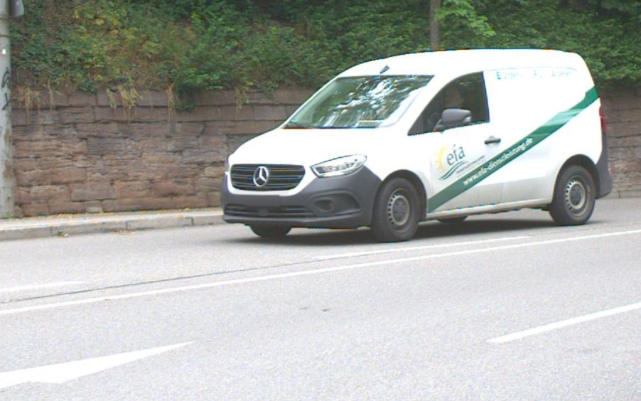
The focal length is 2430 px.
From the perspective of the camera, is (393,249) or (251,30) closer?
(393,249)

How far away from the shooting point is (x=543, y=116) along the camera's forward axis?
24.1m

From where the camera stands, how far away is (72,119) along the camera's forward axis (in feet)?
96.8

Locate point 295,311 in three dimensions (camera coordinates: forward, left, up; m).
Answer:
(16.40, 0.17, -0.74)

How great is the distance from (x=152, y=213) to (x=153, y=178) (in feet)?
7.66

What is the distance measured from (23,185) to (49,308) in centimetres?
1188

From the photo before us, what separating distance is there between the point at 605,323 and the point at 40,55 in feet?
49.8

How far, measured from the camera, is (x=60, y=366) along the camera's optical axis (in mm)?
13421

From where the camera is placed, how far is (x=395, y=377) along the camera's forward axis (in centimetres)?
1293

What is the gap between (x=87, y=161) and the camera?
1166 inches

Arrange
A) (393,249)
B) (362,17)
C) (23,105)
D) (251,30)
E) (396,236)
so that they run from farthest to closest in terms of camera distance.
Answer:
(362,17) → (251,30) → (23,105) → (396,236) → (393,249)

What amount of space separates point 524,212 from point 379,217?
2.08m

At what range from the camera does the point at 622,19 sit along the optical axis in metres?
36.3

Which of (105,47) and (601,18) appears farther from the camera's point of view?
(601,18)

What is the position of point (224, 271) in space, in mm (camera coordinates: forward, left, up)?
(19697, 773, -569)

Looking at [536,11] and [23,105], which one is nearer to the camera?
[23,105]

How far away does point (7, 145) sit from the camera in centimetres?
2832

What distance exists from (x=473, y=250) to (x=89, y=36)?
9547 millimetres

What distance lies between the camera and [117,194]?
29.8 metres

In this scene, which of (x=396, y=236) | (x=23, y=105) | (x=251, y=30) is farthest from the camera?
(x=251, y=30)

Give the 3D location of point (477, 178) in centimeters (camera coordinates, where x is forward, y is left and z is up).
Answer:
(2343, -150, 21)

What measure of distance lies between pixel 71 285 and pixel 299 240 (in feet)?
17.9

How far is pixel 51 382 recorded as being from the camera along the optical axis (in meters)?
12.6
